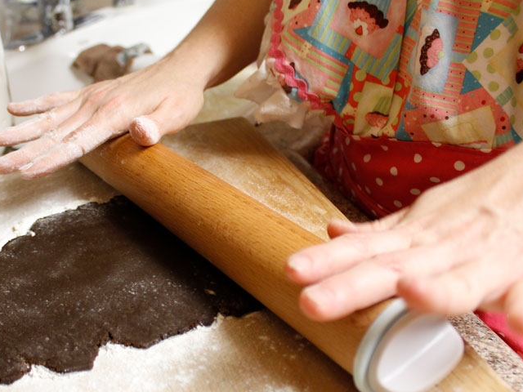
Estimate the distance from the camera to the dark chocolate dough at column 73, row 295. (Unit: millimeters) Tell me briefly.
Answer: Maybe 498 mm.
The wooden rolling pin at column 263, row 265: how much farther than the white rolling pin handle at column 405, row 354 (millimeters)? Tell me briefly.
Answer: Depth difference is 65 mm.
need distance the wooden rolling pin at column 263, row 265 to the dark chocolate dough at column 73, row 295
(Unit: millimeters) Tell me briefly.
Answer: Looks like 143 mm.
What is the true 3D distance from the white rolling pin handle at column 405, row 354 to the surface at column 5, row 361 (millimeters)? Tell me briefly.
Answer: About 256 mm, straight-line.
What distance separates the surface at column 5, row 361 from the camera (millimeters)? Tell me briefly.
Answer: 455 mm or so.
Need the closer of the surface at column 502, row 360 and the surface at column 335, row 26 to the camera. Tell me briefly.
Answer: The surface at column 502, row 360 is in front.
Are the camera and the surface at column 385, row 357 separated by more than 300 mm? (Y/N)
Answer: Y.
